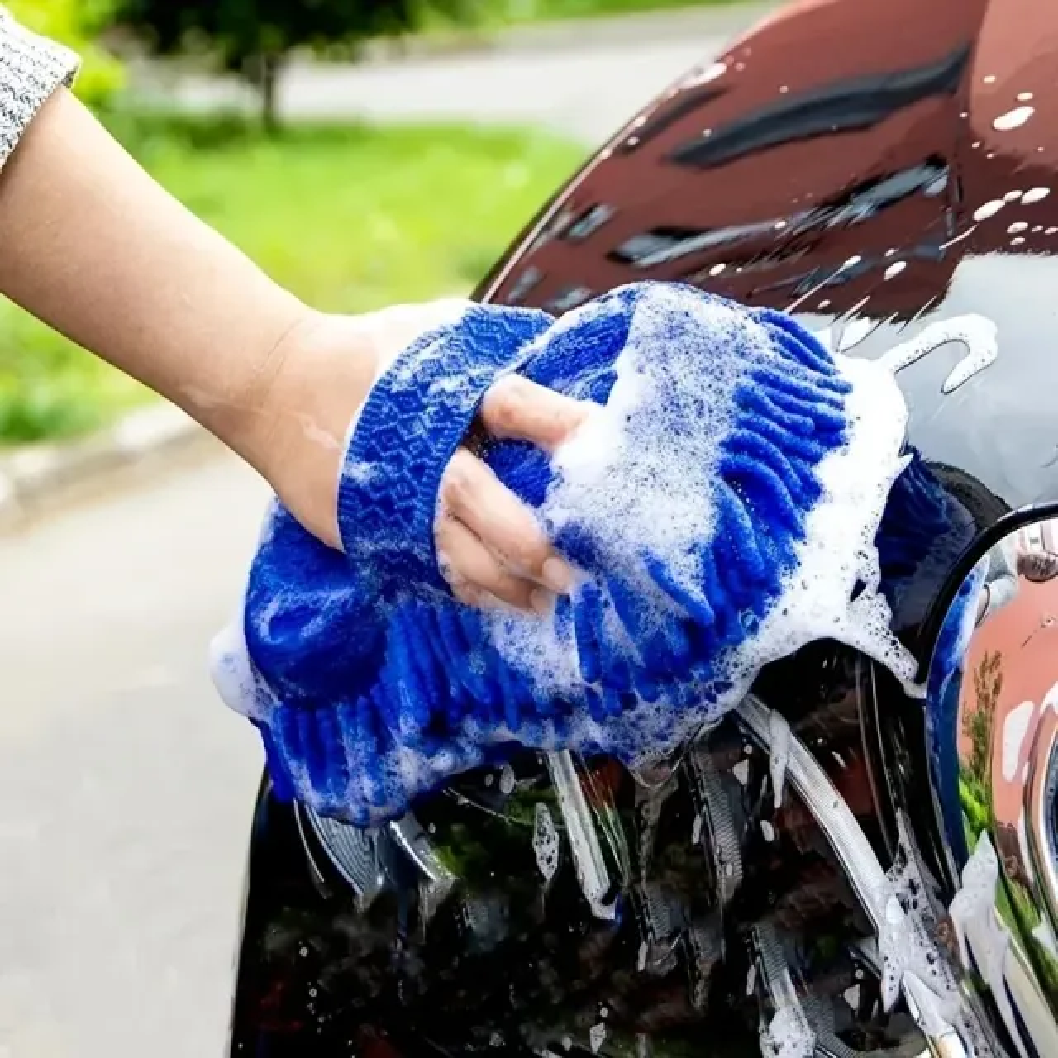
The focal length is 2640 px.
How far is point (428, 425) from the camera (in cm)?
77.4
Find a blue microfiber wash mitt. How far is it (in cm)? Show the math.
Location: (625, 501)
Edge pixels: (238, 710), (898, 392)
Size in the image = sqrt((898 - 238)^2 + (710 - 392)^2) = 733 px
True size: about 21.5 cm
Distance = focal length * true size / size in the image = 2640 * 21.5 / 733 = 77.4 cm
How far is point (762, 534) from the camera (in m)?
0.75
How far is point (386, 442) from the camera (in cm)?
77.6
